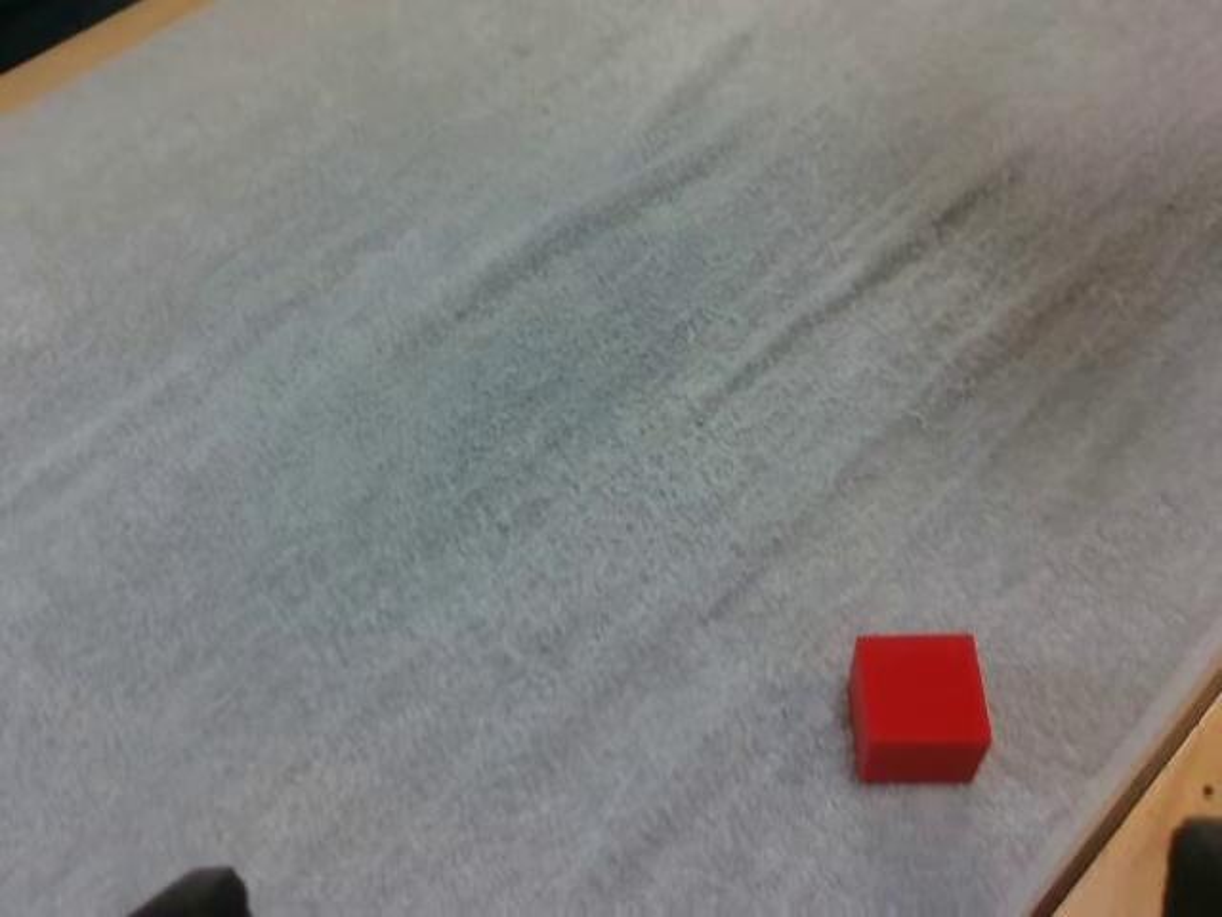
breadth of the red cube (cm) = 4.4
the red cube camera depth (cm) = 36.8
